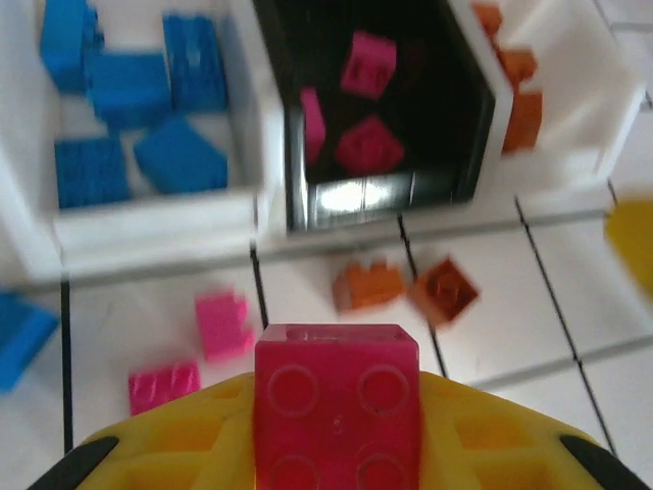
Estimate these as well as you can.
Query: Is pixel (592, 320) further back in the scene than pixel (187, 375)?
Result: yes
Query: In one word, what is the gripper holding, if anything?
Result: Brick
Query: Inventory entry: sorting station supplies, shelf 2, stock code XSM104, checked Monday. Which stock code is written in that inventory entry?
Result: The stock code is XSM104.
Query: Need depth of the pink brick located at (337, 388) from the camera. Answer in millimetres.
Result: roughly 75mm
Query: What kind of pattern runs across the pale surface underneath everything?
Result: Dark lines divide it into a grid of squares.
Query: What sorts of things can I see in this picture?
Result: Toy bricks, trays, a tiled surface and a gripper
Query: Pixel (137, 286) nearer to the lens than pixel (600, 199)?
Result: yes
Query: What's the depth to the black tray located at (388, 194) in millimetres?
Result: roughly 229mm
